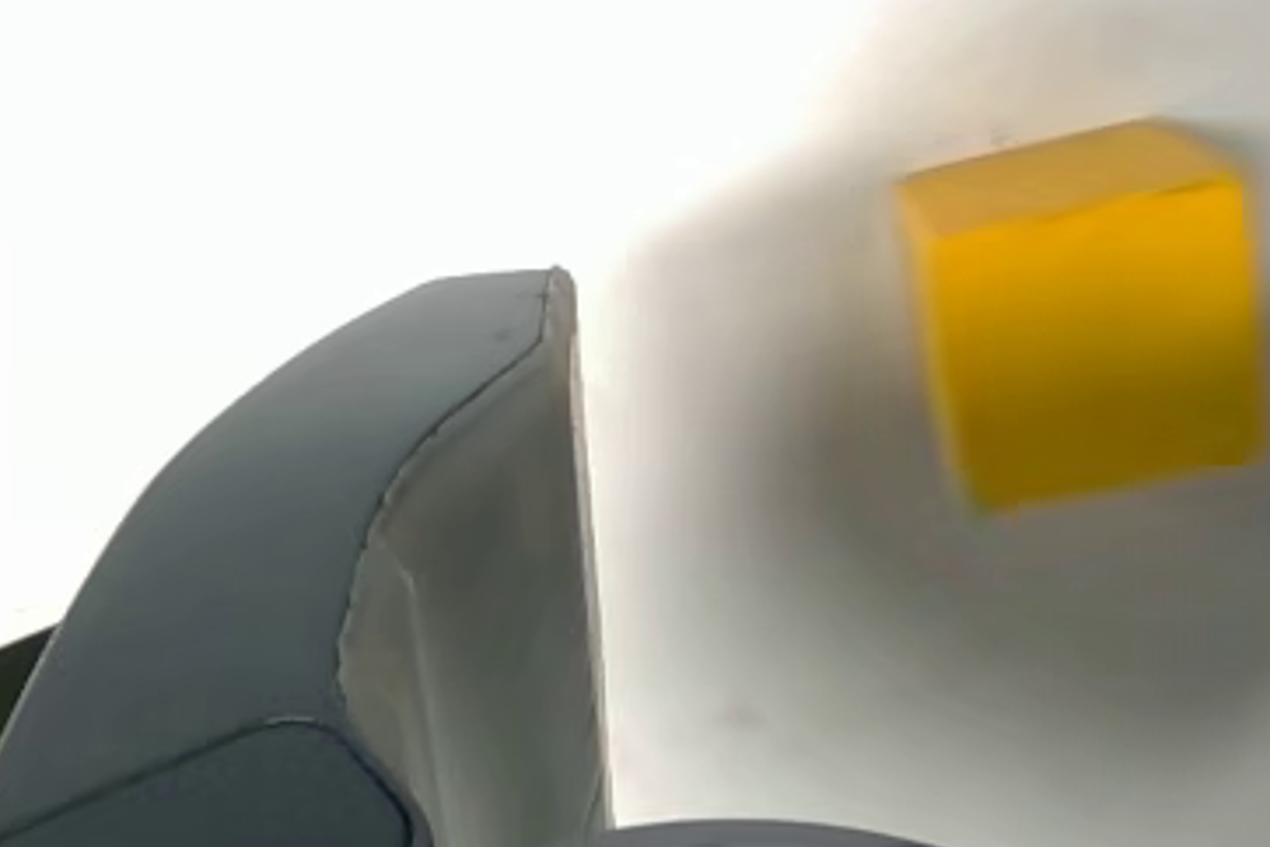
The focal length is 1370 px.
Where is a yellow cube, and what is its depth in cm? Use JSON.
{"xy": [1086, 306], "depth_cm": 17.9}
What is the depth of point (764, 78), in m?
0.210
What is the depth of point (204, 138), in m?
0.223
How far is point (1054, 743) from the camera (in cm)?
24.6
